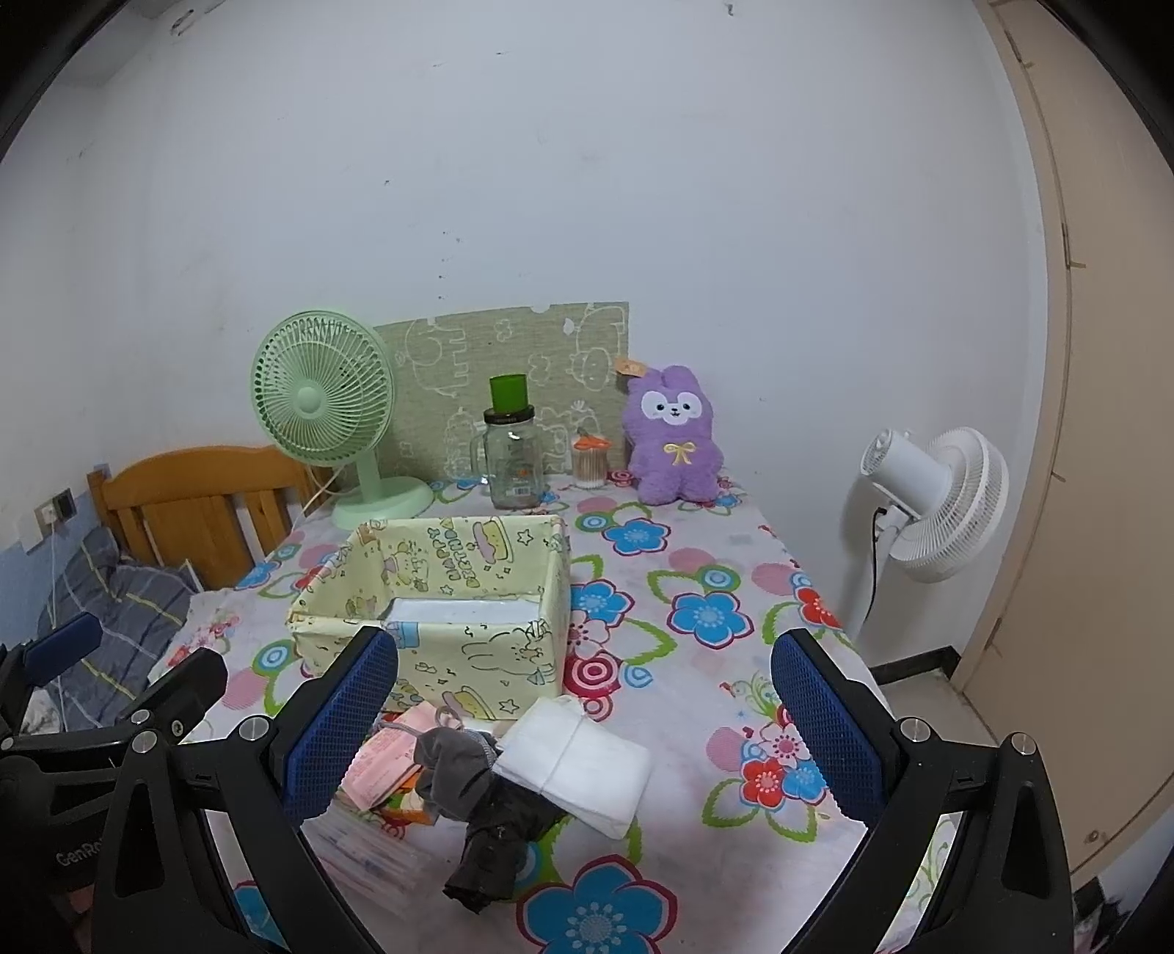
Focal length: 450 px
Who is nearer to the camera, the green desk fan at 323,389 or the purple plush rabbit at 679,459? The green desk fan.
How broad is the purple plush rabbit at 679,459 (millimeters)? About 119 mm.
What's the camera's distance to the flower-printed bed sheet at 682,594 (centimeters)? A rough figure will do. About 44 cm.
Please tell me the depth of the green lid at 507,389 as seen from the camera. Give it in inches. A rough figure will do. About 23 in.
